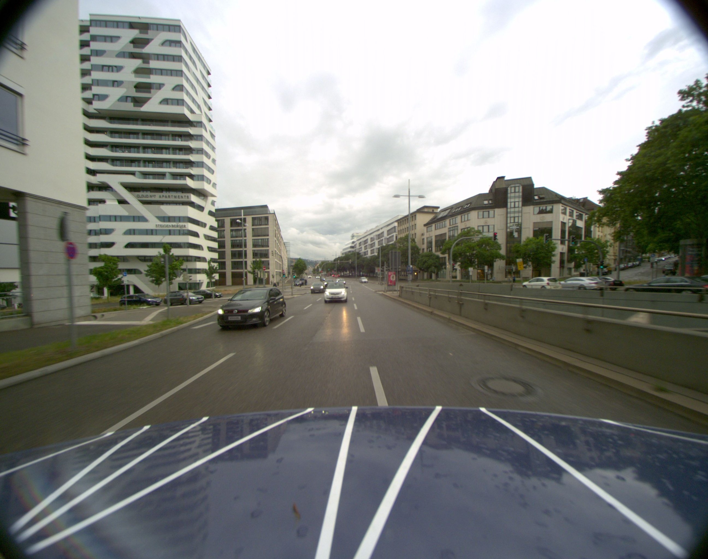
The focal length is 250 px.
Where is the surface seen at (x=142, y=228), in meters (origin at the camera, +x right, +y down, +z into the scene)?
(-49.18, -12.47, 57.32)

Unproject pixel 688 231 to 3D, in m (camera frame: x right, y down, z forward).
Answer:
(37.25, -5.69, 27.79)

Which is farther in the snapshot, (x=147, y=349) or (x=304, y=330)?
(x=304, y=330)

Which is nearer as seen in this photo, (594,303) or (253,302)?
(253,302)

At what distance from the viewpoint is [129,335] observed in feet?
25.4

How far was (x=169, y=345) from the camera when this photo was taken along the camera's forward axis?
23.6ft

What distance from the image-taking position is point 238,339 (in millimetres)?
7599

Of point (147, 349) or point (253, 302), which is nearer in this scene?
point (147, 349)

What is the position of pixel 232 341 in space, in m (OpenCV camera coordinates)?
(-3.71, 1.78, 7.48)

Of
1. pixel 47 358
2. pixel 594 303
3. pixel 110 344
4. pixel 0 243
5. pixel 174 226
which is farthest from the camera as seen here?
pixel 174 226

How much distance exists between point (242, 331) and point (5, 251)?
20390 mm

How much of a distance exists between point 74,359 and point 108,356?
53 centimetres

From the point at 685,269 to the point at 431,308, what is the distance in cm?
2880

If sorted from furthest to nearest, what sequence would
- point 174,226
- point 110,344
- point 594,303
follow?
point 174,226
point 594,303
point 110,344

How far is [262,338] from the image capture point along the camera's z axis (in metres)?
7.63

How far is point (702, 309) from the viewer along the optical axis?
9.09 metres

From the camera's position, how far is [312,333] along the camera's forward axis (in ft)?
26.3

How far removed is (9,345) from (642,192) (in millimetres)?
37560

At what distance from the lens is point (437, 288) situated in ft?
76.4

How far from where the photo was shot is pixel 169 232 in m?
57.7

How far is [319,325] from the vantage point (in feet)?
31.6

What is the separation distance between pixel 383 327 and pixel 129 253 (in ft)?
237

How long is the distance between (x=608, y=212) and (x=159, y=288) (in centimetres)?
8574
